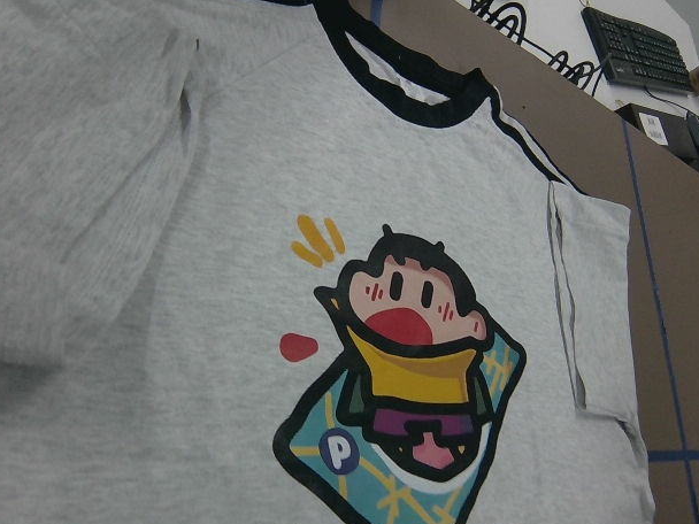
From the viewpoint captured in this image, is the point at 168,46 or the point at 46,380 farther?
the point at 168,46

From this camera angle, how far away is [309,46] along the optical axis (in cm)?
35.3

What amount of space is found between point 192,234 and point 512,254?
265mm

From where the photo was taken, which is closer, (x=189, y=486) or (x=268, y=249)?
(x=189, y=486)

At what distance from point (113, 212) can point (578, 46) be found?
0.909 meters

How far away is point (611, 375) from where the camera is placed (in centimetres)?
45.6

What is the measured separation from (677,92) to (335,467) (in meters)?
1.257

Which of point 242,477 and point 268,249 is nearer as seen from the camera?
point 242,477

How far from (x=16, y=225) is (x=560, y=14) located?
3.083ft

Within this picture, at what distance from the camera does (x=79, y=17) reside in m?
0.262

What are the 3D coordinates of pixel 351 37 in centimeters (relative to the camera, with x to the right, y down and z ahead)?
(0.1, -15.9, 38.1)

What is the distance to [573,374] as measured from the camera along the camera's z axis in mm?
432

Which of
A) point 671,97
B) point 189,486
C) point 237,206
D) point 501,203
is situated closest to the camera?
point 189,486

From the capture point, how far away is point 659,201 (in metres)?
0.660

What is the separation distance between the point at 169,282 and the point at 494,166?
0.978ft

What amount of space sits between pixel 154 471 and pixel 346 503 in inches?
4.03

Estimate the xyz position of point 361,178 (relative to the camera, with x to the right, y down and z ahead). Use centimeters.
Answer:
(0.8, -5.4, 34.9)

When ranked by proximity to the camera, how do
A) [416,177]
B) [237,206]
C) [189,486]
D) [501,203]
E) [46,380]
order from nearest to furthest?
[46,380] → [189,486] → [237,206] → [416,177] → [501,203]

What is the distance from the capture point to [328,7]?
37.3cm

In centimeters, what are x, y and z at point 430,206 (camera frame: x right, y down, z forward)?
(5.8, -4.0, 38.4)

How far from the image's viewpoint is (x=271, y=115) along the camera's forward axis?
0.318 metres

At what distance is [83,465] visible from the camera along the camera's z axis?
210 mm

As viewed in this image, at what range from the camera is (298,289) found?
0.972 feet
